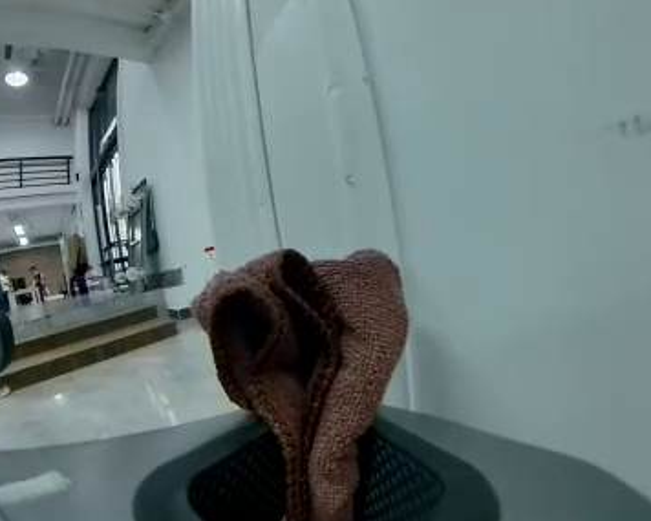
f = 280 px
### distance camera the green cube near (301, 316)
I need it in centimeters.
No green cube in view.

### In this picture, how far from the camera is the spot at (481, 223) (centimeters)?
7.9

### how far away is the spot at (458, 222) from the camera in this shot
I need it in centimeters.
8.3

### If I drew a straight line from the bunched rust-brown knitted cloth near (306, 340) to the spot at (174, 52), how long would it be (centimeters)?
300.1

